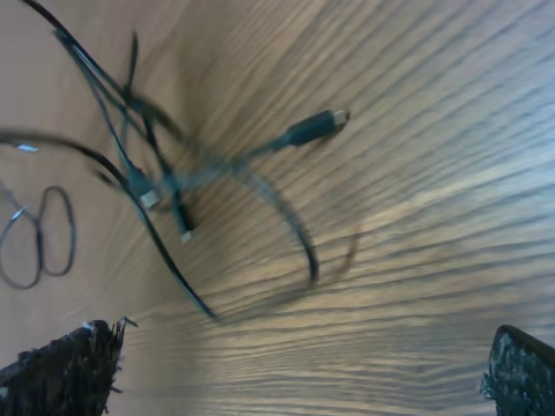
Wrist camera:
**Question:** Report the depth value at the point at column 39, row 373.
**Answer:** 7.0 centimeters.

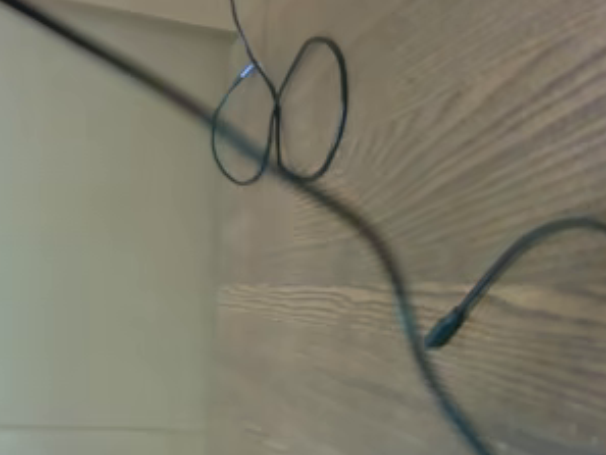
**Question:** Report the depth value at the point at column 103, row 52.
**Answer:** 99.6 centimeters.

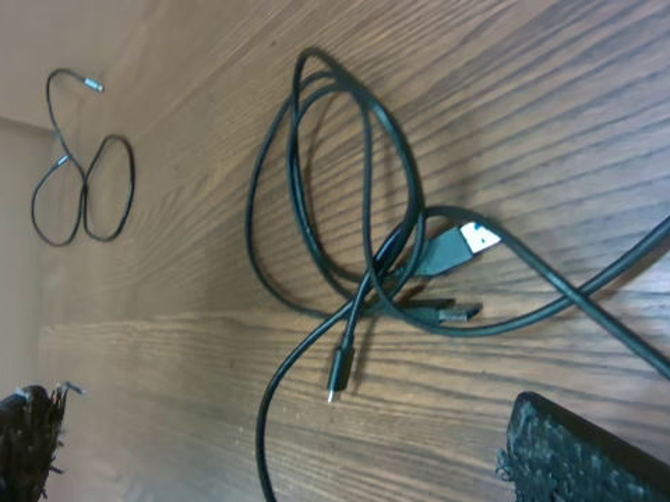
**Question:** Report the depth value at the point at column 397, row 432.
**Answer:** 22.3 centimeters.

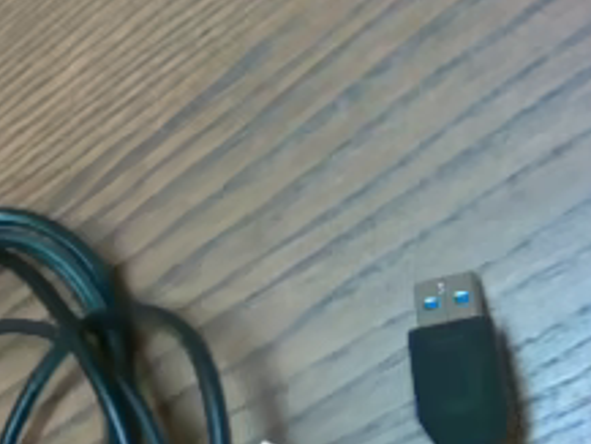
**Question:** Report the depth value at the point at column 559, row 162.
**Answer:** 19.8 centimeters.

